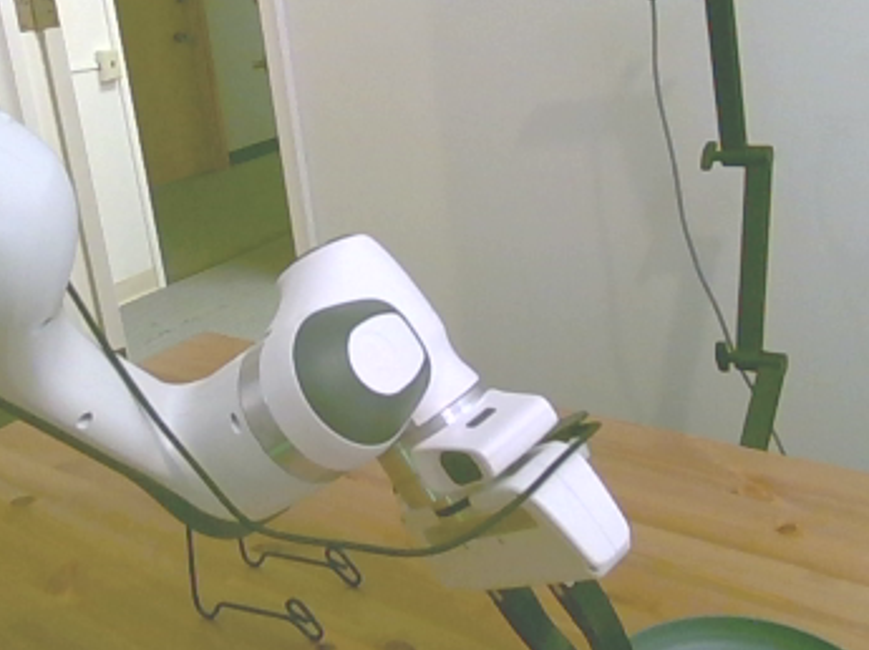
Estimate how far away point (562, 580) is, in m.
0.610
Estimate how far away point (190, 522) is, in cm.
60.9
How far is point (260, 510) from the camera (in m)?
0.597
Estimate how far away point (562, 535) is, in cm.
56.8
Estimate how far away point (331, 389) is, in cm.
54.3
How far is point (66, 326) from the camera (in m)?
0.566
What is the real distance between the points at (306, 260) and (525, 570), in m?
0.238
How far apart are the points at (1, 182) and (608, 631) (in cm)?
44.6
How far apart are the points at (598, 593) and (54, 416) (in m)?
0.344
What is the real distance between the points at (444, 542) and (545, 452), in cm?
14.0
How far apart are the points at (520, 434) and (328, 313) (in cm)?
13.4
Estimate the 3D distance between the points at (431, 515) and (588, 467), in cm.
14.2
